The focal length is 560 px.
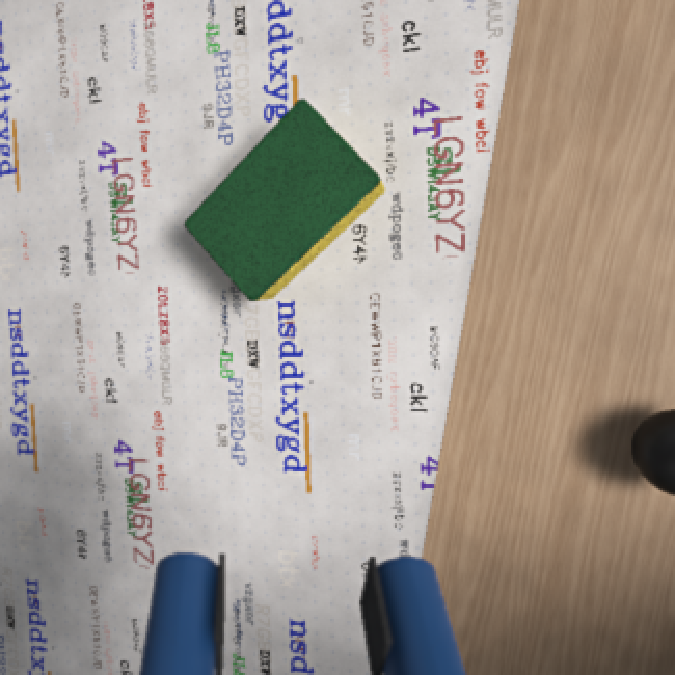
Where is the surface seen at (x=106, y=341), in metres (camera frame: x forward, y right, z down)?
(0.348, -0.152, 0.003)

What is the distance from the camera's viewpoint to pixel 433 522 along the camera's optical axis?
12.87 inches

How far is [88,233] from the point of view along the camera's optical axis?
1.124 feet

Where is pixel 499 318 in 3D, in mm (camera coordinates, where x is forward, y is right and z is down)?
(311, 82, -10)

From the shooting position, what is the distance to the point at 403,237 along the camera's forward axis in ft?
1.033

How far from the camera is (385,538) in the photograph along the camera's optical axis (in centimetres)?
33.3

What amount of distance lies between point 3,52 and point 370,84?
248 millimetres

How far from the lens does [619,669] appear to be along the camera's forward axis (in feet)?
1.052

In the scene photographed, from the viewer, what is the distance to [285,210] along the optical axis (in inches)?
11.16

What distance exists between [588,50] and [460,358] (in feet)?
0.533

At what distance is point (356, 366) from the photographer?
32.6 cm

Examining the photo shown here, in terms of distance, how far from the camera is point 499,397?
0.315m

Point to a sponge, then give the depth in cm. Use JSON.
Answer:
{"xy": [285, 204], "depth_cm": 28.3}
